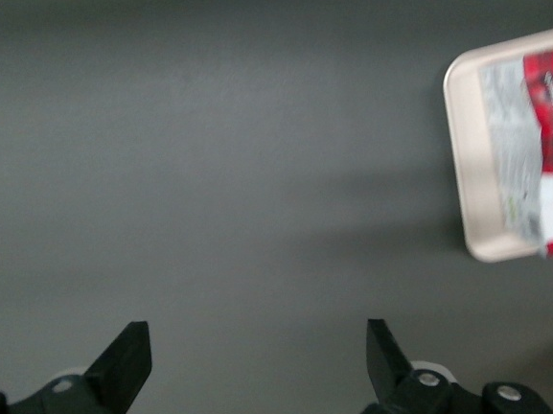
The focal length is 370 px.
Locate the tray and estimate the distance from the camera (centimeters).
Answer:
(467, 189), 47.5 centimeters

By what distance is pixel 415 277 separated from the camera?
0.511 metres

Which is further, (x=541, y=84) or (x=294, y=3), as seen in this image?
(x=294, y=3)

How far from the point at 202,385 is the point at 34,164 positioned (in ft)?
1.339

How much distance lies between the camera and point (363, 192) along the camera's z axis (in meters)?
0.490

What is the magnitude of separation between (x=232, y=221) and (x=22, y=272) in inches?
13.06

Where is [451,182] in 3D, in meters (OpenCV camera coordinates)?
(0.228, -0.032, 0.477)

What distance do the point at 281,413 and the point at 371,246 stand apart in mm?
304

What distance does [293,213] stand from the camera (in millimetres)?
504

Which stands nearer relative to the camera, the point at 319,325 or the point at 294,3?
the point at 294,3

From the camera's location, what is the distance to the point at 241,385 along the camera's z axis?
57.5cm

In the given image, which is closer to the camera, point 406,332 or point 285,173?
point 285,173

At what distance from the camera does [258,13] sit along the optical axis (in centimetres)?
45.1

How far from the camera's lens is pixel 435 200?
48.5 cm

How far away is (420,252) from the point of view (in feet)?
1.649

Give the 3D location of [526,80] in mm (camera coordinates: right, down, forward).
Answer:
(242, -122, 352)

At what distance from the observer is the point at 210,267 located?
20.99 inches

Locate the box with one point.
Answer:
[549,161]

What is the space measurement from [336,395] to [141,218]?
0.392m
